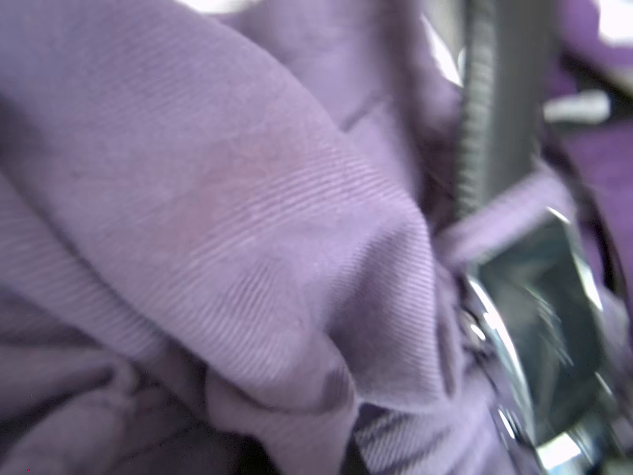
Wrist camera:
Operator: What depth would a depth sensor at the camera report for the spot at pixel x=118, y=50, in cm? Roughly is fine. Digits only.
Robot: 5
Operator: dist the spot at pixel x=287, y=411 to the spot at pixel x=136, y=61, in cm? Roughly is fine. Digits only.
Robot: 8
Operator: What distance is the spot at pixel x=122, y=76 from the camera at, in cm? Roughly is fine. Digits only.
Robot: 5
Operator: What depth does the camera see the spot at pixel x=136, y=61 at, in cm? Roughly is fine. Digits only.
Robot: 5
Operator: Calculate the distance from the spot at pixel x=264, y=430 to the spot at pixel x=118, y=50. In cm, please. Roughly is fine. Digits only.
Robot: 8
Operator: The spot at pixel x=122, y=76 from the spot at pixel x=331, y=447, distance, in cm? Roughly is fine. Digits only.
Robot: 9
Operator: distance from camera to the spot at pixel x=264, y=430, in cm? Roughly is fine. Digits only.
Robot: 6
